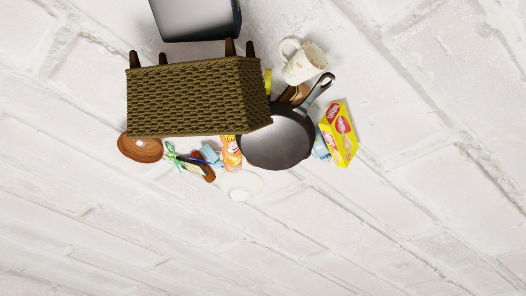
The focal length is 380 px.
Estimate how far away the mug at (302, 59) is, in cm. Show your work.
Opposite edges: (280, 57), (326, 57)
Real size ~ 11.5 cm
Size in the image = 326 - 280 = 46 px
Distance = focal length * real size / size in the image = 380 * 11.5 / 46 = 95.0 cm
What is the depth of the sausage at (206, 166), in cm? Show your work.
Opposite edges: (193, 150), (213, 181)
Real size ~ 12.9 cm
Size in the image = sqrt((213 - 193)**2 + (181 - 150)**2) = 37 px
Distance = focal length * real size / size in the image = 380 * 12.9 / 37 = 132.5 cm
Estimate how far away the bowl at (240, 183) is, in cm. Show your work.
Opposite edges: (217, 184), (264, 184)
Real size ~ 17.4 cm
Size in the image = 264 - 217 = 47 px
Distance = focal length * real size / size in the image = 380 * 17.4 / 47 = 140.7 cm
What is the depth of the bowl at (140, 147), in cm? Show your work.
Opposite edges: (116, 142), (163, 153)
Real size ~ 15.5 cm
Size in the image = sqrt((163 - 116)**2 + (153 - 142)**2) = 48 px
Distance = focal length * real size / size in the image = 380 * 15.5 / 48 = 122.7 cm
